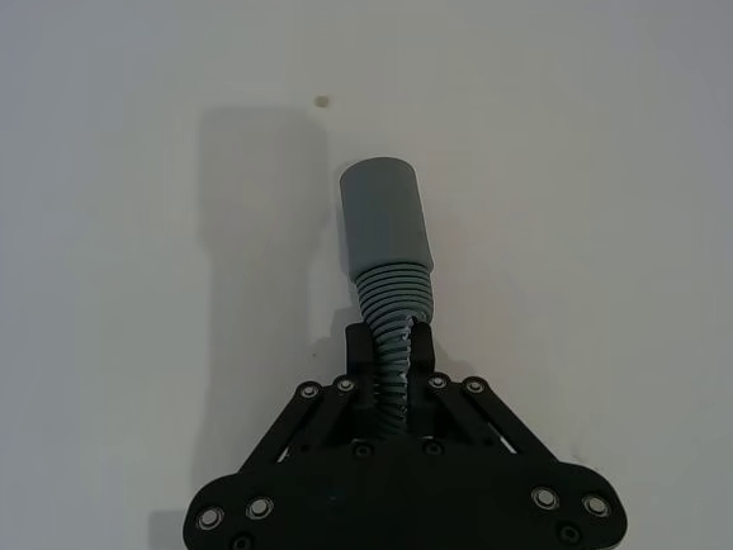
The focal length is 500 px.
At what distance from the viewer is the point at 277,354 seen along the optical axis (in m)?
0.173

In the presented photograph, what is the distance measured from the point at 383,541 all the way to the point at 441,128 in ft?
0.503

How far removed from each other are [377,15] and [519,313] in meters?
0.138

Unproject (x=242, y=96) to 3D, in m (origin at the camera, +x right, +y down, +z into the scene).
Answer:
(-0.049, -0.071, 0.197)

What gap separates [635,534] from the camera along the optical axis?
0.167m

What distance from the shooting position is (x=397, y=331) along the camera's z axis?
16.4 centimetres

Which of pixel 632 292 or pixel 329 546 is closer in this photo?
pixel 329 546

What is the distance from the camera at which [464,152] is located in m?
0.198

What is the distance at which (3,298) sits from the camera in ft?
0.561

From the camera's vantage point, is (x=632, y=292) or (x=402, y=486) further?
(x=632, y=292)

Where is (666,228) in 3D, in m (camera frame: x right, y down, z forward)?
(0.120, -0.019, 0.197)

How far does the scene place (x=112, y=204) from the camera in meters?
0.182

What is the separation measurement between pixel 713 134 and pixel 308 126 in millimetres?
172

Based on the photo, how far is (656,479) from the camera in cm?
17.3

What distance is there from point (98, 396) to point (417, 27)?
0.189 metres

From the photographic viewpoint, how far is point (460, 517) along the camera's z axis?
0.102 m

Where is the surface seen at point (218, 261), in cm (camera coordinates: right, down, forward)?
(-5.3, -0.5, 18.0)

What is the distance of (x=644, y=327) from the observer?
0.613 feet

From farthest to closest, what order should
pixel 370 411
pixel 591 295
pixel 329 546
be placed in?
pixel 591 295 > pixel 370 411 > pixel 329 546

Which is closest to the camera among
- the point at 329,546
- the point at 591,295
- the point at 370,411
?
the point at 329,546

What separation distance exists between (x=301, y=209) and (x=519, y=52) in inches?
4.62

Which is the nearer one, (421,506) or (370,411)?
(421,506)

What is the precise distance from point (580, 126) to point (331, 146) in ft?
0.340
